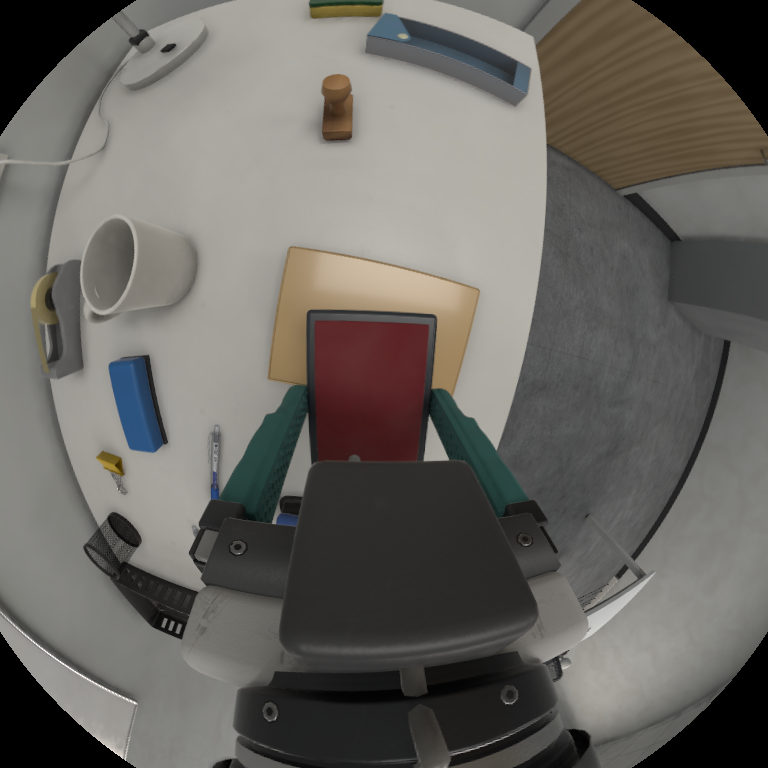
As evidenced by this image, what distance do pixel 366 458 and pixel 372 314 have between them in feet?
0.288

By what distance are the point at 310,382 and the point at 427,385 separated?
0.069 meters

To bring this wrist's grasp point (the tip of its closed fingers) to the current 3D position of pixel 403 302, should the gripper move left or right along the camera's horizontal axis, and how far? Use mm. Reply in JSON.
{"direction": "right", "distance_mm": 24}

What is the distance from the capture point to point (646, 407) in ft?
4.242

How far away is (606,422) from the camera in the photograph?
4.123 feet

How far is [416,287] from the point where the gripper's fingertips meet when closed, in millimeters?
99

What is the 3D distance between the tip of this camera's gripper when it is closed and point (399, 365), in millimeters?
30

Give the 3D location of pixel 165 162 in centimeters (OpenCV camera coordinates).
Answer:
(-24.5, -24.8, 16.5)

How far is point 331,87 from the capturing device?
4.83 inches

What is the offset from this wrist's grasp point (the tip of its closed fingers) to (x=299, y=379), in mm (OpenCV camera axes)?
(-60, -13, 50)

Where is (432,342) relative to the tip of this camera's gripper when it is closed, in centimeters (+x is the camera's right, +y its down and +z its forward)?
(3.7, -3.3, -1.3)

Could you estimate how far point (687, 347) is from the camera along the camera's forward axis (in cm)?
122.2

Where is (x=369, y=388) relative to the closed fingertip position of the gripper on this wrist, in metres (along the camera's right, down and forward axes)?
(0.001, -0.007, -0.011)

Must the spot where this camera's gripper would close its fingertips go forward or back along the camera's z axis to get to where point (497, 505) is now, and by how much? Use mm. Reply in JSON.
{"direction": "back", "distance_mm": 89}

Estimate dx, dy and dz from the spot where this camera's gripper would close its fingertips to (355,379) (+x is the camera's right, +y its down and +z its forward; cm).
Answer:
(-0.7, -1.2, -1.3)

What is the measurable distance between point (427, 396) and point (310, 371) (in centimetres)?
7.0

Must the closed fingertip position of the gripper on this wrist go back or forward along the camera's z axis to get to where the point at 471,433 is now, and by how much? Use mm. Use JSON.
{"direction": "back", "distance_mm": 49}

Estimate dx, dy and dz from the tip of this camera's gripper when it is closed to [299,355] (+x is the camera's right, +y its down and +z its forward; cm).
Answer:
(-5.8, -3.2, 4.4)

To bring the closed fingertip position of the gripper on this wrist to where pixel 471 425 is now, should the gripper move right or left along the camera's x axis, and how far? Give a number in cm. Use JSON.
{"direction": "right", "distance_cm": 5.1}

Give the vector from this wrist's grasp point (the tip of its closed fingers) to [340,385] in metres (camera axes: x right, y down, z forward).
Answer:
(-0.016, -0.008, -0.013)
